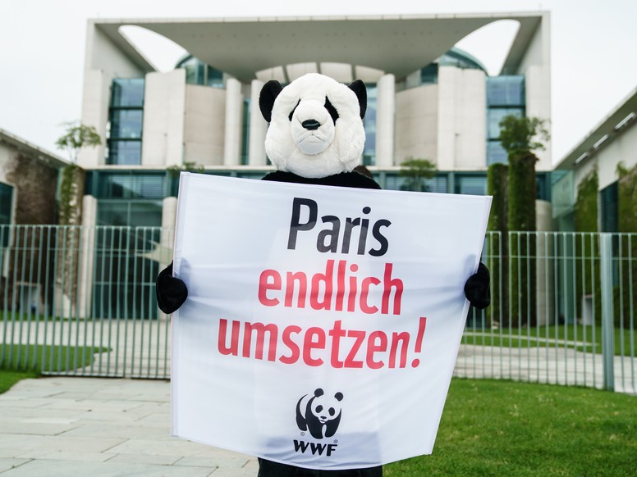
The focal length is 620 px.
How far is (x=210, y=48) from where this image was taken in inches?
1375

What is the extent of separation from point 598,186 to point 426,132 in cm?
989

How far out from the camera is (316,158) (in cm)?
280

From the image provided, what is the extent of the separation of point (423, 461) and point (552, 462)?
93 centimetres

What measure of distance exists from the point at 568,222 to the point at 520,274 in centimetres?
2330

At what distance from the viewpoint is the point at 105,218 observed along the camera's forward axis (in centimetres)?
3097

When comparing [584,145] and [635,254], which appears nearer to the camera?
[635,254]

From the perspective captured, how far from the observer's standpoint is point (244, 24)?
109 ft

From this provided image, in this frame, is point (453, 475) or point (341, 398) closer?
point (341, 398)

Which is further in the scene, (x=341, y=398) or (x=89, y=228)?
(x=89, y=228)

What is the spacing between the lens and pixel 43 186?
106ft

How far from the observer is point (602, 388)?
8.67 metres

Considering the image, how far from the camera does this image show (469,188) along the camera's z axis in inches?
1235

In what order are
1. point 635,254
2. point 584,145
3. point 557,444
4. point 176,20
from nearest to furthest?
1. point 557,444
2. point 635,254
3. point 584,145
4. point 176,20

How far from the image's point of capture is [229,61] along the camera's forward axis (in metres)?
35.7

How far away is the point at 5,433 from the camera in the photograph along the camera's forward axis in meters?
5.39

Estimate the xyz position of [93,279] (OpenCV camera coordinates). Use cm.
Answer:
(-364, 66, 1002)

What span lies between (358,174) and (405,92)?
1297 inches

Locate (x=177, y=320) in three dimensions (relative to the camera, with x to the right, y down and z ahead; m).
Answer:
(-0.59, 0.35, 2.59)

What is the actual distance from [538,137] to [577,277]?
34.3 ft

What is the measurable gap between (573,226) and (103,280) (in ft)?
85.1

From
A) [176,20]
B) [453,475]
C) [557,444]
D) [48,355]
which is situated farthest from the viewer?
[176,20]

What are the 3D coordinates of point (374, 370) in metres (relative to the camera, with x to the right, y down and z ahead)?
(0.24, 0.56, 2.62)
